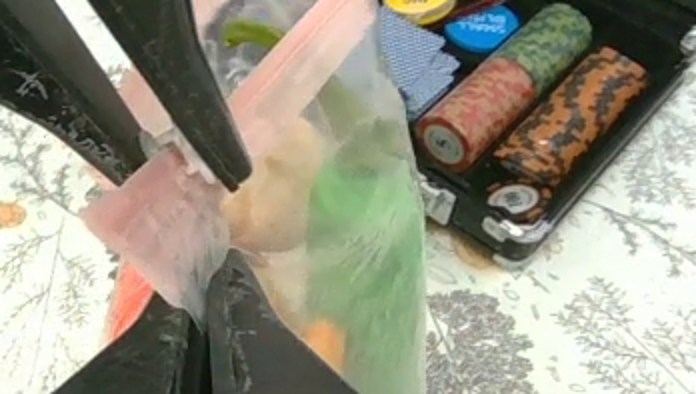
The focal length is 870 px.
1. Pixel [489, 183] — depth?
52.2 cm
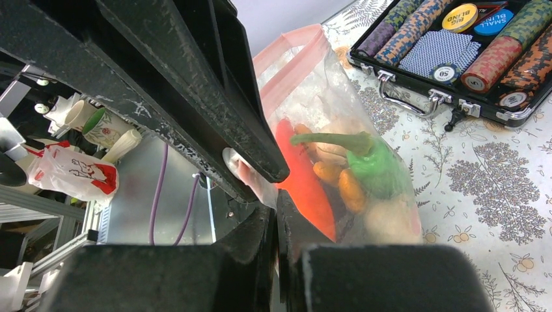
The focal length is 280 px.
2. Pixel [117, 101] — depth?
8.9 cm
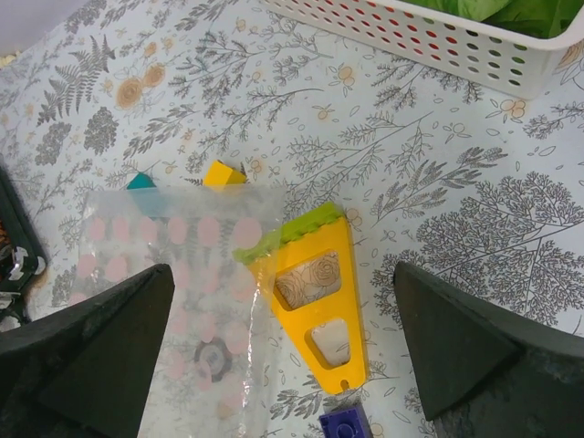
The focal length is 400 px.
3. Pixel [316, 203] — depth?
34.7 cm
